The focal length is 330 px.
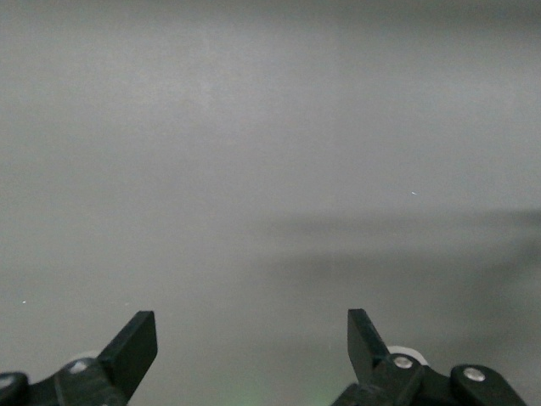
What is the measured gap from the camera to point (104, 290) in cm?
59.5

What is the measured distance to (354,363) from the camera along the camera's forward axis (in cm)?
13.9

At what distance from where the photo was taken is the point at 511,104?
1.767ft

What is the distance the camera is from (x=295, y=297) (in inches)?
23.61

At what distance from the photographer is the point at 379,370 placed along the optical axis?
102mm

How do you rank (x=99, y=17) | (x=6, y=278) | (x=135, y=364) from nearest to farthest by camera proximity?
(x=135, y=364) < (x=99, y=17) < (x=6, y=278)

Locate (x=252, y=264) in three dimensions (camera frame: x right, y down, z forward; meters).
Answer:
(-0.032, 0.110, 0.587)

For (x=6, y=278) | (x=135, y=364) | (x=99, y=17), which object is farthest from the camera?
(x=6, y=278)

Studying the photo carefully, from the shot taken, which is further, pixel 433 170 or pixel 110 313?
pixel 110 313

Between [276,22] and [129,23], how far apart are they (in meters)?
0.228

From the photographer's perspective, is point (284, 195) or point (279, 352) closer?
point (284, 195)

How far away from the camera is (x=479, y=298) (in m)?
0.603

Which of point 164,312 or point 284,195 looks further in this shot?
point 164,312

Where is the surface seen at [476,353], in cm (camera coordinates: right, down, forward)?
(40.0, 29.2, 62.5)

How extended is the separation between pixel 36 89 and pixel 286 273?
51.4 cm

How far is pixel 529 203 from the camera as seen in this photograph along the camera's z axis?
1.870ft

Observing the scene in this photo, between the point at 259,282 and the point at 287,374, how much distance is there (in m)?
0.200

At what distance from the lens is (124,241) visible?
0.578 m

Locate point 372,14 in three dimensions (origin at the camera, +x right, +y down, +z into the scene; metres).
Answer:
(0.159, -0.295, 0.512)

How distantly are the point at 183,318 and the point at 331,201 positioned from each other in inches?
13.54

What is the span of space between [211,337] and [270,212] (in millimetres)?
265

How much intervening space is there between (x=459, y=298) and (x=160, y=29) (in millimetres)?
695

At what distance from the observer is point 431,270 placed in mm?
592
